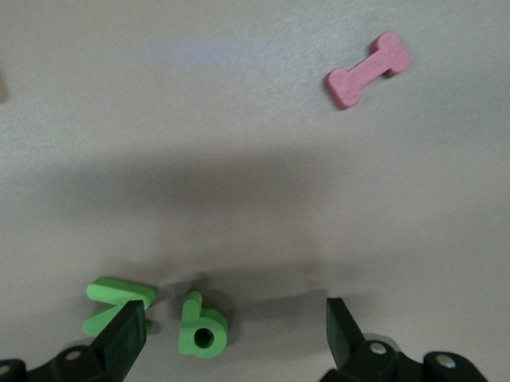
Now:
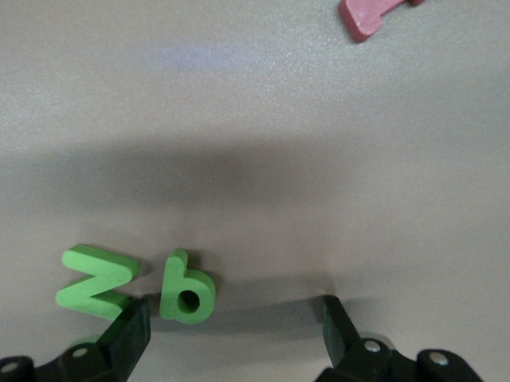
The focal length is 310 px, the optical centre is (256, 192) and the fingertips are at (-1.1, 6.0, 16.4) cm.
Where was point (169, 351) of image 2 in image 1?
[188, 380]
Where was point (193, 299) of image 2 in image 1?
[208, 335]
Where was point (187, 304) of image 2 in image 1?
[203, 339]
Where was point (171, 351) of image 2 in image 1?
[190, 380]
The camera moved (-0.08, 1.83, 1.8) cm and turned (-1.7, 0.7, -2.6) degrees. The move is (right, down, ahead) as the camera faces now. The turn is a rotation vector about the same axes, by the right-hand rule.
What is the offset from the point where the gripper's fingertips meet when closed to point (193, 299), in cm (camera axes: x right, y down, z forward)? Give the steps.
In image 1: (208, 335)
Lens distortion: small
With the camera's turn undone = (208, 335) rotated by (1.7, -0.7, 2.6) degrees = (199, 322)
Disparity in y = 322 - 299 = 23 px
Pixels from centre = 322 - 192 = 130 px
Depth = (focal length · move down - pixels from centre · move ahead) / disparity = (310 · 1.83 - 130 · 1.8) / 23 = (567.3 - 234) / 23 = 333.3 / 23 = 14.5 cm
Right of the camera = (x - centre x) · depth / focal length = (193 - 256) · 14.5 / 310 = -2.9 cm
Down from the camera = (y - centre y) · depth / focal length = (299 - 192) · 14.5 / 310 = 5.0 cm
Offset = (right, down, depth) - fingertips = (-2.9, 5.0, 14.5) - (-1.1, 6.0, 16.4) = (-1.8, -1.0, -1.9) cm
Between the fingers? maybe
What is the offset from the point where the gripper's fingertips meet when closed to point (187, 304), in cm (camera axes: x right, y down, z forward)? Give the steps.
In image 1: (203, 339)
Lens distortion: small
With the camera's turn undone = (203, 339) rotated by (1.7, -0.7, 2.6) degrees = (193, 326)
Disparity in y = 326 - 304 = 22 px
Pixels from centre = 326 - 192 = 134 px
Depth = (focal length · move down - pixels from centre · move ahead) / disparity = (310 · 1.83 - 134 · 1.8) / 22 = (567.3 - 241.2) / 22 = 326.1 / 22 = 14.8 cm
Right of the camera = (x - centre x) · depth / focal length = (187 - 256) · 14.8 / 310 = -3.3 cm
Down from the camera = (y - centre y) · depth / focal length = (304 - 192) · 14.8 / 310 = 5.3 cm
Offset = (right, down, depth) - fingertips = (-3.3, 5.3, 14.8) - (-1.1, 6.0, 16.4) = (-2.2, -0.7, -1.6) cm
Between the fingers? maybe
